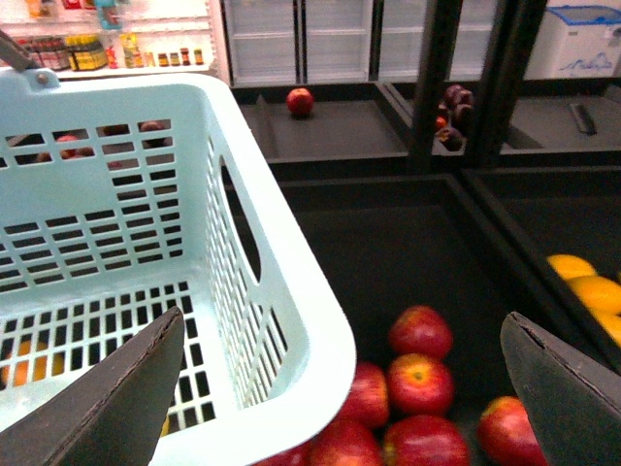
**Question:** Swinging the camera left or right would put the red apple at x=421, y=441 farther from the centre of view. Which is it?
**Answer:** Left

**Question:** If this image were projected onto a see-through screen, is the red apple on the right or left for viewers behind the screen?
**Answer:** Left

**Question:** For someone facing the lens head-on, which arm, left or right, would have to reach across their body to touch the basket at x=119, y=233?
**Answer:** Left

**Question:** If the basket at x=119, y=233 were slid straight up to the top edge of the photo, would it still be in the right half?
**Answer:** No

